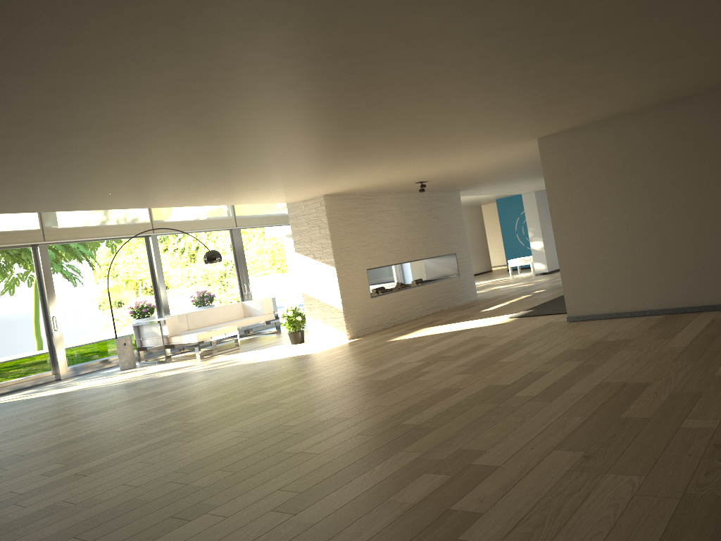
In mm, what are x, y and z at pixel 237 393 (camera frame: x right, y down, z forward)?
(-1113, 1186, 5658)

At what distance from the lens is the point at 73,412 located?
6176mm

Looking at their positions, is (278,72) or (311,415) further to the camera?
(311,415)

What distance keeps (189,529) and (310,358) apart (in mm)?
4521

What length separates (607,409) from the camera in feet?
10.7

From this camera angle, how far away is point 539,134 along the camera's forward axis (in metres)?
6.30

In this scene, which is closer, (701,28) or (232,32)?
(232,32)

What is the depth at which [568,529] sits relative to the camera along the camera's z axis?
80.0 inches

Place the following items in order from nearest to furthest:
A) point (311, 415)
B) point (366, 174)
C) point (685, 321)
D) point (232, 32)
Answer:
point (232, 32)
point (311, 415)
point (685, 321)
point (366, 174)

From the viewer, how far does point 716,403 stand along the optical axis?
3048 millimetres

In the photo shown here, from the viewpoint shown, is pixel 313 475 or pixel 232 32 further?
pixel 313 475

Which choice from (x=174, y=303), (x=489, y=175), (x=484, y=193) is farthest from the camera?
(x=484, y=193)

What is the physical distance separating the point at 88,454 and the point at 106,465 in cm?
46

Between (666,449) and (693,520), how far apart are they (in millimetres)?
669

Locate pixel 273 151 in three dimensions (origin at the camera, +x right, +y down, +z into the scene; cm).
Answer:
(-68, -87, 489)

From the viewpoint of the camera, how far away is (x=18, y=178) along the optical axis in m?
4.34

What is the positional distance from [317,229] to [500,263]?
1574 cm

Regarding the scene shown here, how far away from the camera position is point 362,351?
6.95 meters

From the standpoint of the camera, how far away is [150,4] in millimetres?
2116

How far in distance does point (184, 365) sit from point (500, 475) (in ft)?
22.3

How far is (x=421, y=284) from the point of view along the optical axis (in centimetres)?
1028

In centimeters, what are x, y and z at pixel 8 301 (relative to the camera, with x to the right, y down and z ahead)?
(-511, 57, 906)

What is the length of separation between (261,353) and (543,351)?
14.3 ft
